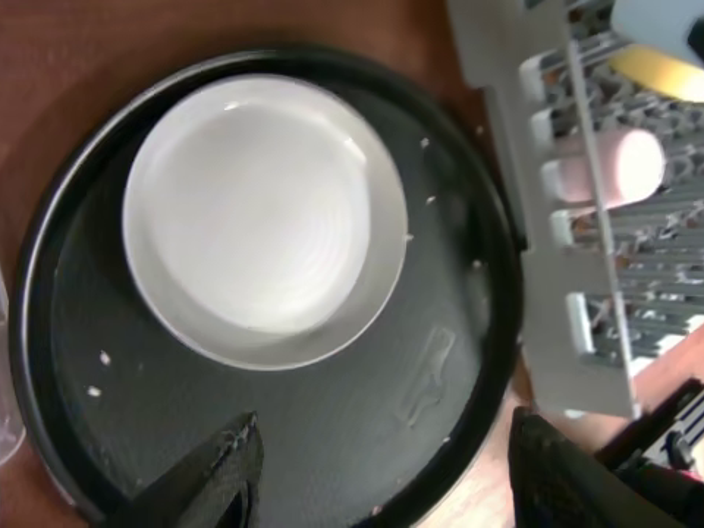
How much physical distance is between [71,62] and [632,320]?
0.513m

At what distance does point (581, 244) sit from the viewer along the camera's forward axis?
0.375 metres

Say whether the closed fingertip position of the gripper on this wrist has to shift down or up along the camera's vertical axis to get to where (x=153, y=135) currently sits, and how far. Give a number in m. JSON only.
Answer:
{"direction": "up", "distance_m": 0.108}

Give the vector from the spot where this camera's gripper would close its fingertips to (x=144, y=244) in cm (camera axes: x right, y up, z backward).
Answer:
(-12.8, 4.6, -19.4)

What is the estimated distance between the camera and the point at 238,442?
8.1cm

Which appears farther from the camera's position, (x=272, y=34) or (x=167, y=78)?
(x=272, y=34)

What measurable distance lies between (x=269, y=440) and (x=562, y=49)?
0.345m

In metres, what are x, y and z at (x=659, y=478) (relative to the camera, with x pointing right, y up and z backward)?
(0.317, -0.222, -0.462)

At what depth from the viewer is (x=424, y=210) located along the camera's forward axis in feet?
1.270

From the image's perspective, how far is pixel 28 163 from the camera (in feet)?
0.895

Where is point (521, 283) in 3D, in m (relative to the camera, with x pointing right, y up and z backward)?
(0.151, -0.018, -0.413)

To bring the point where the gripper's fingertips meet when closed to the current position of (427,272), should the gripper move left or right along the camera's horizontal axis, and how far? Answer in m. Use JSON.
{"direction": "right", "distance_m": 0.056}

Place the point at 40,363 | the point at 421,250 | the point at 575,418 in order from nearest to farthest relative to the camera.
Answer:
the point at 40,363, the point at 421,250, the point at 575,418

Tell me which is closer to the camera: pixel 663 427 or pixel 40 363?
pixel 40 363

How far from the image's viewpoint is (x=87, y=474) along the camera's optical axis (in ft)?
0.895

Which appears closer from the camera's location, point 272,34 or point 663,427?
point 272,34

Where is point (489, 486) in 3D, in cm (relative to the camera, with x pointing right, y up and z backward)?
(12.6, -20.4, -42.7)

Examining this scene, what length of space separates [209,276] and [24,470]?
141mm

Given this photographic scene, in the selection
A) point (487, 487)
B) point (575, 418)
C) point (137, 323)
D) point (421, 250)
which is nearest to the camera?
point (137, 323)

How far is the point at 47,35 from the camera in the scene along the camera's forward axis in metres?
0.278

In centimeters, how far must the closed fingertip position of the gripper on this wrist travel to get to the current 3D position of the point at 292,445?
26.5

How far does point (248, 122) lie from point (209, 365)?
160 millimetres

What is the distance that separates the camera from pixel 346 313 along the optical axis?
351 mm

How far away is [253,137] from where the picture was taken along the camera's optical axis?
322 mm

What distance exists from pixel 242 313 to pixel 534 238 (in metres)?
0.247

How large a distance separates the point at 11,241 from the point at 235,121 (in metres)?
0.142

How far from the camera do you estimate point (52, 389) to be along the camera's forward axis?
10.63 inches
